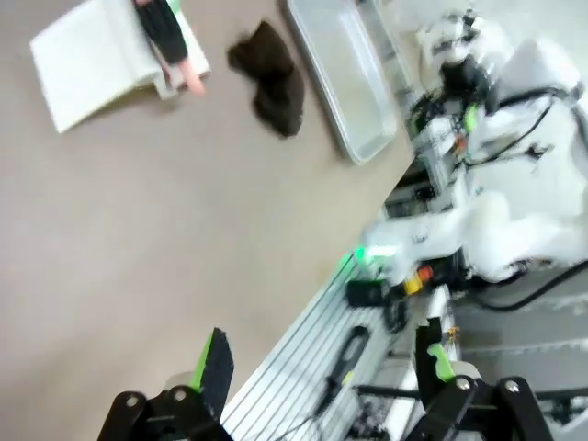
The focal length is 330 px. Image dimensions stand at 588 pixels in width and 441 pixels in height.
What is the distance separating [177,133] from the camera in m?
0.342

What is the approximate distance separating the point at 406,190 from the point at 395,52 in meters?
0.877

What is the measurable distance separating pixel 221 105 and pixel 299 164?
159mm

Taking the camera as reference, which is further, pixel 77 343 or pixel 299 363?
pixel 299 363

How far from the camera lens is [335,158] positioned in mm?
589

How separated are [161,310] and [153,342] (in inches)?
1.30

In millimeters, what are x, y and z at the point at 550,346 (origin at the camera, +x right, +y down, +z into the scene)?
(2451, 1160, 2356)

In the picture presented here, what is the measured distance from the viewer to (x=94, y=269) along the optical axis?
0.842 feet

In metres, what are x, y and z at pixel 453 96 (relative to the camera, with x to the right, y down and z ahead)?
(0.263, -0.212, 0.479)

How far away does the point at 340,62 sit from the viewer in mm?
659

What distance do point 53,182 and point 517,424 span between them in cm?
33.0

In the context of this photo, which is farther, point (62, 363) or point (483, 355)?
point (483, 355)

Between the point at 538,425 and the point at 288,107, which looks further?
the point at 288,107

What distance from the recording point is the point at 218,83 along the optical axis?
0.394m

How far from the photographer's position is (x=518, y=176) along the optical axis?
294.3 cm

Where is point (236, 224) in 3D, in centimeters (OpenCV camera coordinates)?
(-6.9, -0.1, 39.6)

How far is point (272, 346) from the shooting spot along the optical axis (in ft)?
1.364

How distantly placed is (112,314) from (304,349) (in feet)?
1.609

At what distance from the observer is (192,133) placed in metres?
0.358

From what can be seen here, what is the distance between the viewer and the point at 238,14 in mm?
434

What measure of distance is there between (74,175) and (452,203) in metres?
2.091

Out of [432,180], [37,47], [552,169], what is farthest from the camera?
[552,169]

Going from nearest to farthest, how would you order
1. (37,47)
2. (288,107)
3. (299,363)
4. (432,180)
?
(37,47), (288,107), (299,363), (432,180)
